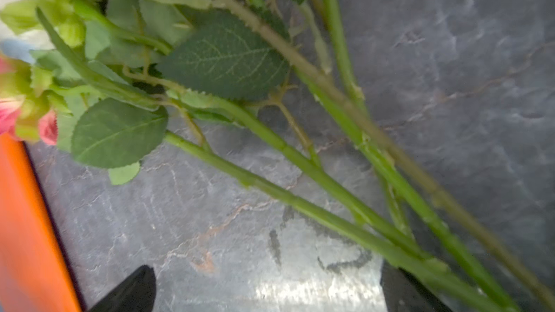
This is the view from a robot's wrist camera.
Q1. If the camera image were flipped horizontally, on which side of the bouquet at pixel (107,41) would the green stem at pixel (432,273) appear, left or right?
A1. left

Q2. If the arm on the image's left takes whichever of the two is further left, which does it take, the green stem at pixel (432,273) or the bouquet at pixel (107,41)?
A2. the bouquet

Q3. After rotating the image 180 degrees, would the green stem at pixel (432,273) be shown lower than the bouquet at pixel (107,41)?
A3. no

